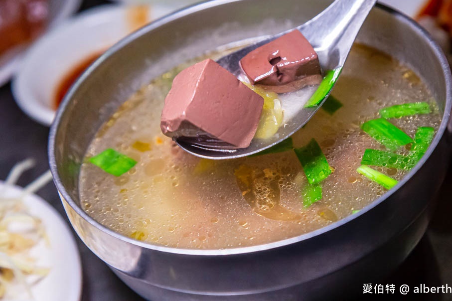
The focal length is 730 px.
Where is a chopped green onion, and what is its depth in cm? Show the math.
Position in the image: (405, 110)
Edges: (379, 113), (430, 107)
Apparent span = sqrt((430 - 379)**2 + (113 - 107)**2) = 51 px
True span ~ 1.8 cm
Distance = focal length * true span / apparent span = 730 * 1.8 / 51 = 25.8 cm
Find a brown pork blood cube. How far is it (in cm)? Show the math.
Position in the image: (211, 106)
Edges: (166, 95), (259, 116)
Apparent span = sqrt((259 - 166)**2 + (116 - 95)**2) = 95 px
True span ~ 3.0 cm
Distance = focal length * true span / apparent span = 730 * 3.0 / 95 = 23.1 cm
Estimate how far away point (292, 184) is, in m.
0.244
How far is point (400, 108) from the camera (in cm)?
26.0
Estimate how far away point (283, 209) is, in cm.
23.7
